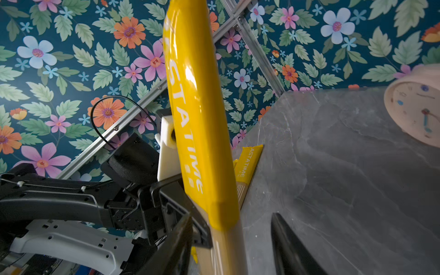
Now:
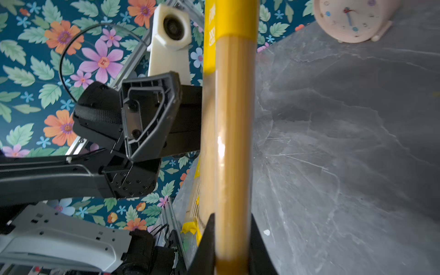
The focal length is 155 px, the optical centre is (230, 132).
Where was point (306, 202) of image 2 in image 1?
out of view
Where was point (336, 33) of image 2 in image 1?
[403, 122]
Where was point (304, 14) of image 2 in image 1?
[363, 77]
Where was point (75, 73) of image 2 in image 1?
[127, 64]
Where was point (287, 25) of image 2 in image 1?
[341, 80]
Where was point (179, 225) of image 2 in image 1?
hidden
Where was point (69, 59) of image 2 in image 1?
[126, 51]
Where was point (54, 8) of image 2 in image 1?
[128, 4]
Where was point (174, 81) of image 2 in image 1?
moved
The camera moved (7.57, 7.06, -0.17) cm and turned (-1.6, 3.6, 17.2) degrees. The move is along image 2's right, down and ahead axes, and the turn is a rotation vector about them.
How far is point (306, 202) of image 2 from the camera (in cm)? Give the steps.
In image 1: out of view, so can't triangulate
Depth ≈ 23.8 cm
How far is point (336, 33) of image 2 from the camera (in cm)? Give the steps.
In image 1: (403, 122)
Lens distortion: small, but non-square pixels can throw off triangulation
Depth ≈ 31.6 cm
